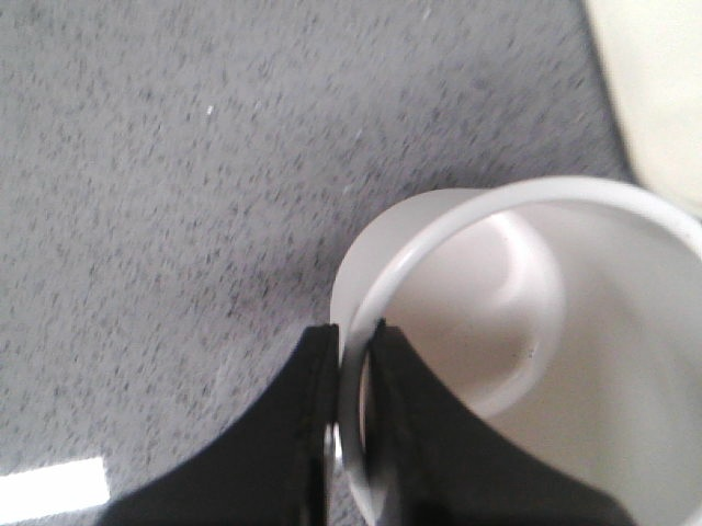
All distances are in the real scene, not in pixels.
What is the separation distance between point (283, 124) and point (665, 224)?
0.190 meters

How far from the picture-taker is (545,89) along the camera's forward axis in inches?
9.61

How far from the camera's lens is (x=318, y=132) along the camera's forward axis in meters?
0.261

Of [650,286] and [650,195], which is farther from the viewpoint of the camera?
[650,286]

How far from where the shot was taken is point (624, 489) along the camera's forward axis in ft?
0.487

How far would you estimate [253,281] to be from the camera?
0.856 ft

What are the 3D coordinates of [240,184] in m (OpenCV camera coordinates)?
(-0.055, -0.027, 0.266)

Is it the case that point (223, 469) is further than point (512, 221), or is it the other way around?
point (512, 221)

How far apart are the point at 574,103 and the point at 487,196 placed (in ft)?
0.525

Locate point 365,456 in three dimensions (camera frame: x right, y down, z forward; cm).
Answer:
(0.3, 4.5, 11.2)

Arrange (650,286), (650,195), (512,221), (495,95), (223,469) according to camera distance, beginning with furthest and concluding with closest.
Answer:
(495,95), (512,221), (650,286), (650,195), (223,469)

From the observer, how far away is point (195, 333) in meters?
0.264

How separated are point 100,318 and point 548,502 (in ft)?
0.853

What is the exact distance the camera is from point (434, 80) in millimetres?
253

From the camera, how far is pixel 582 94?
241 millimetres

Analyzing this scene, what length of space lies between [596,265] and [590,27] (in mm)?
132

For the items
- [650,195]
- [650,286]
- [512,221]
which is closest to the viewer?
[650,195]

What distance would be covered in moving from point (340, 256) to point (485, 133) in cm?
8.8

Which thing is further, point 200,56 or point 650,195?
point 200,56

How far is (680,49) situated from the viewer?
0.765 ft

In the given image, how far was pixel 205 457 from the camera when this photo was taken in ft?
0.229

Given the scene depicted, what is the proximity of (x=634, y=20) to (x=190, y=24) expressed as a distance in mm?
211

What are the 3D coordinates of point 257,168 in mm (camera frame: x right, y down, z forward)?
(-47, -35, 265)
